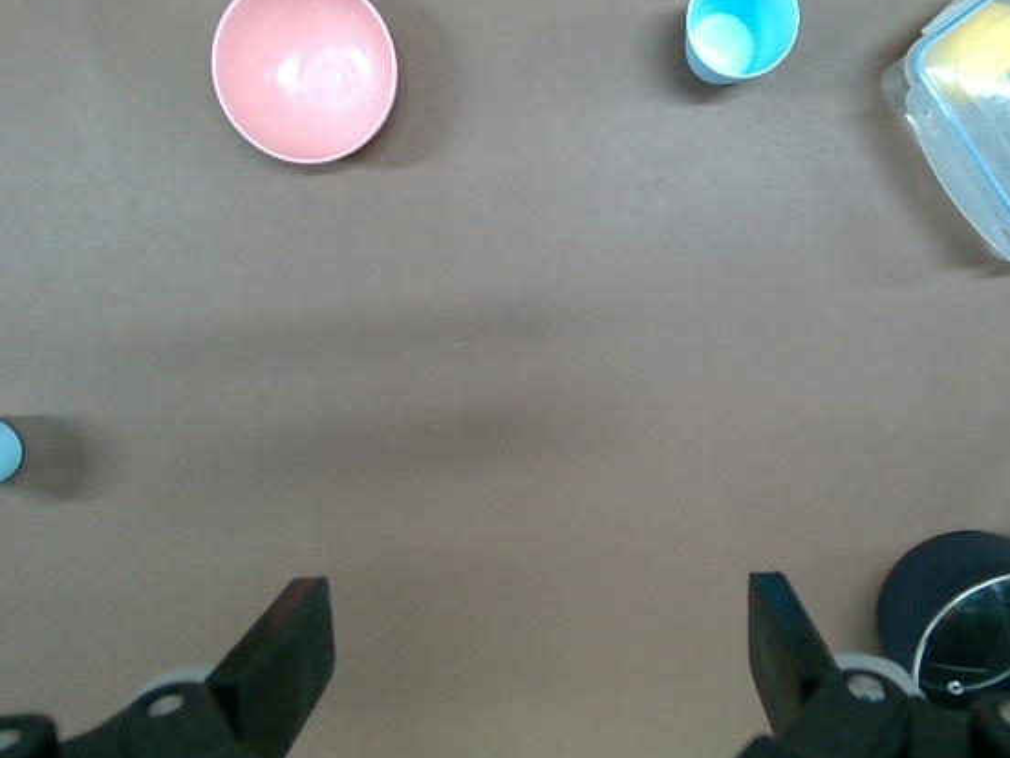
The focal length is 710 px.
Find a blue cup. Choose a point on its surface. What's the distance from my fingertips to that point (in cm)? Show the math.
Where the fingertips would meet: pixel (543, 583), depth ≈ 16.4 cm
Blue cup: pixel (741, 10), depth ≈ 54.0 cm
Forward = object depth - fingertip depth = 54.0 - 16.4 = 37.6 cm
Right of the fingertips ≈ 12.7 cm
Down from the fingertips ≈ -30.1 cm
Total distance = sqrt(forward^2 + right^2 + down^2) = sqrt(37.6^2 + 12.7^2 + (-30.1)^2) = 49.8 cm
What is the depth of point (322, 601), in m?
0.15
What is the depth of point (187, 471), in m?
0.60
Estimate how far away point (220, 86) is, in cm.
52.4
